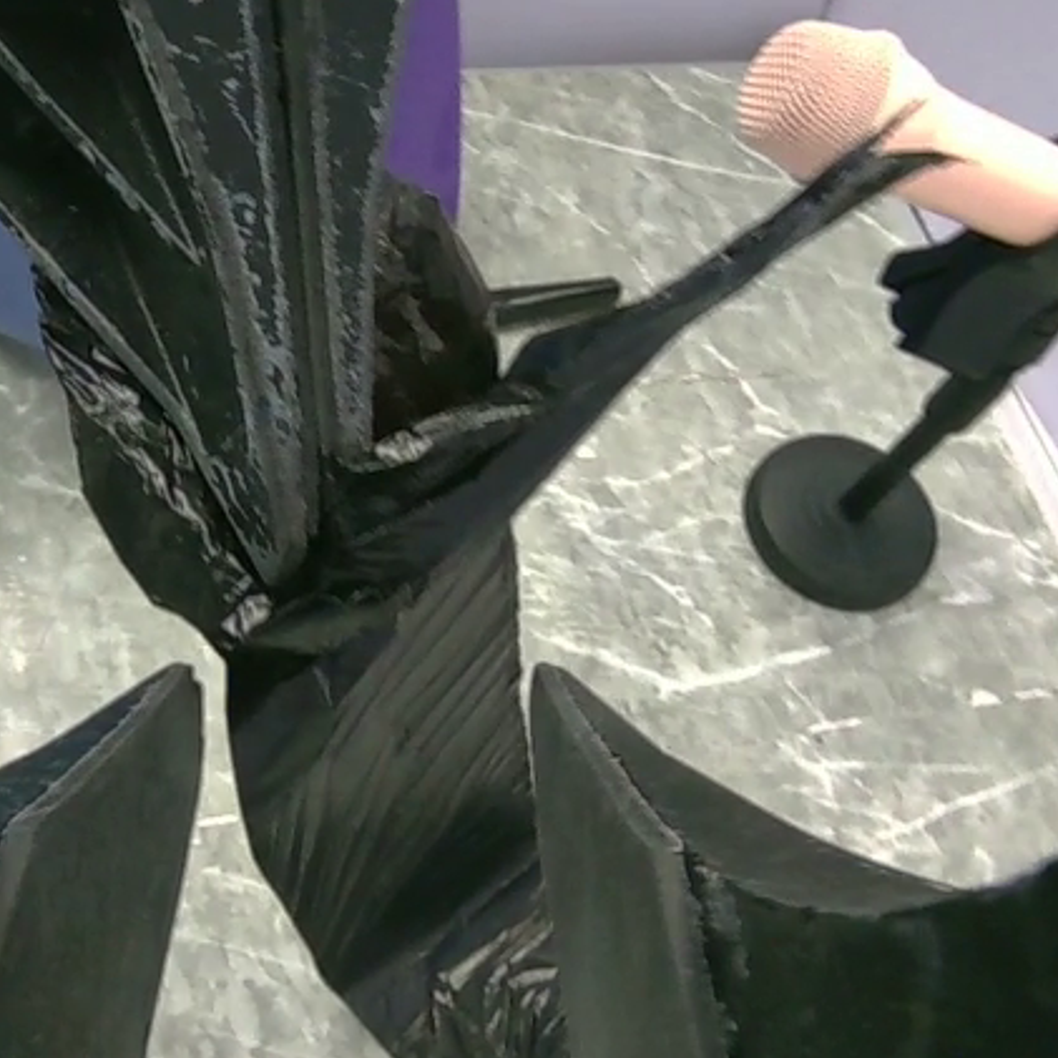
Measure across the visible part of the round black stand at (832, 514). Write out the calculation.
Physical size ~ 10.8 cm
Edge pixels: (772, 454), (910, 592)
Apparent size = sqrt((910 - 772)**2 + (592 - 454)**2) = 195 px
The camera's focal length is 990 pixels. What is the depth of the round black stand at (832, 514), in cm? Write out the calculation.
Depth = focal length * physical size / apparent size = 990 * 10.8 / 195 = 54.8 cm
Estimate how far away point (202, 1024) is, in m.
0.42
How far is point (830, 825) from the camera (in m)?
0.49
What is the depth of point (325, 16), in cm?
10.3
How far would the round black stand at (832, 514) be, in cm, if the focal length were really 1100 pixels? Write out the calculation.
Depth = focal length * physical size / apparent size = 1100 * 10.8 / 195 = 60.9 cm
